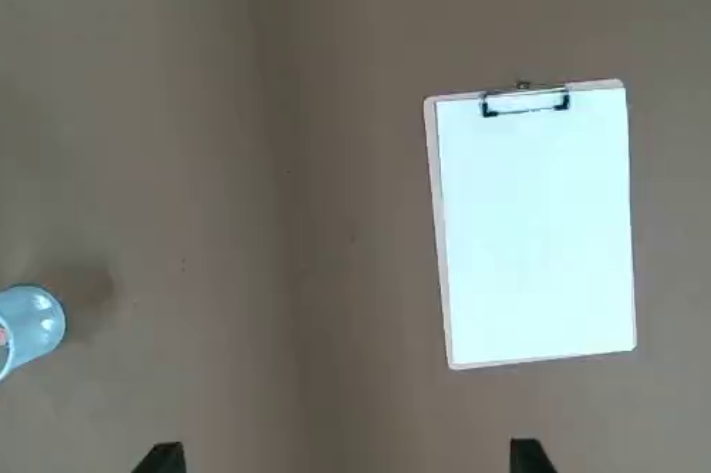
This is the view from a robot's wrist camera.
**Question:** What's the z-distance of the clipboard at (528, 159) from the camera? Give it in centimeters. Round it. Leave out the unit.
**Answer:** 60

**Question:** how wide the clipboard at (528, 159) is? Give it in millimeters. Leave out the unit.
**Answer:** 219

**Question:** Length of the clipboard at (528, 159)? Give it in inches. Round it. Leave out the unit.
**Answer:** 12

